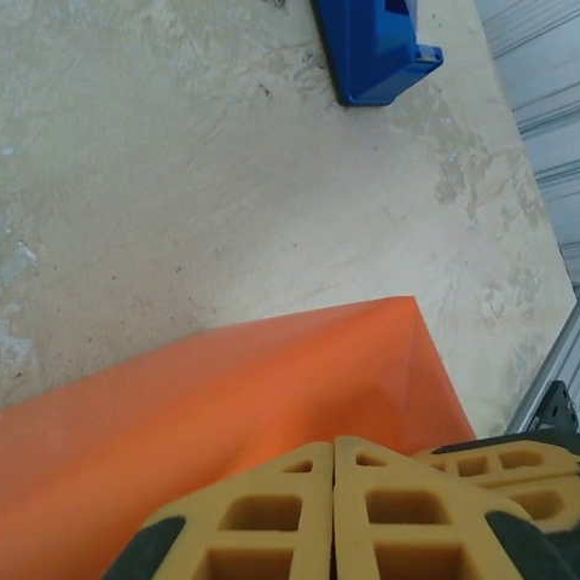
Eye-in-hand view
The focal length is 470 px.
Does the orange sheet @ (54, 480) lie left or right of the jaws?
left

